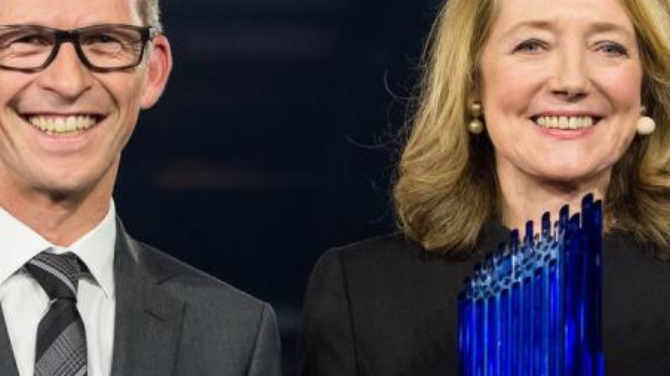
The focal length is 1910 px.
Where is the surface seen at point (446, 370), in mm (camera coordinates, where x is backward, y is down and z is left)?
(-2144, 204, -125)

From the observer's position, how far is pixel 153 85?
205 cm

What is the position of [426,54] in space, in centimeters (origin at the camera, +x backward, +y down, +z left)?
(-247, -17, -12)

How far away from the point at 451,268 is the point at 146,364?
1.31 ft

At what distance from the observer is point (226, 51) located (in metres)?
8.44

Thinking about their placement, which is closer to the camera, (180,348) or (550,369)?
(550,369)

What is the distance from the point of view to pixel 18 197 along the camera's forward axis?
1.99m

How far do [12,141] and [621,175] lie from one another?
2.30ft

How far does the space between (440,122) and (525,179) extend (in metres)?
0.14

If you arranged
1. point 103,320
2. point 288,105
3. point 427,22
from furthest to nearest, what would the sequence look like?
point 288,105 > point 427,22 > point 103,320

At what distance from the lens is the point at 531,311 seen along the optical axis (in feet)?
5.66

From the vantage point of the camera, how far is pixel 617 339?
6.98 feet

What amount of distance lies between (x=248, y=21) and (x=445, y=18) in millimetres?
5948

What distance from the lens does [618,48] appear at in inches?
81.3

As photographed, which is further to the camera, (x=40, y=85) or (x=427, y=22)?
(x=427, y=22)

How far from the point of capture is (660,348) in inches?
83.0

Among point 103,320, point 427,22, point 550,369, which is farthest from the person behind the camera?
point 427,22

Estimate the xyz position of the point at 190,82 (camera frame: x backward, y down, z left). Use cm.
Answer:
(-852, -47, 65)

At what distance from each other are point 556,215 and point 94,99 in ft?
1.70

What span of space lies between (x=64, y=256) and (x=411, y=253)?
17.3 inches

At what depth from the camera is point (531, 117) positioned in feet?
6.78

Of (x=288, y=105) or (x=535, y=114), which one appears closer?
(x=535, y=114)

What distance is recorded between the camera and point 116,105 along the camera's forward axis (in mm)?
1976
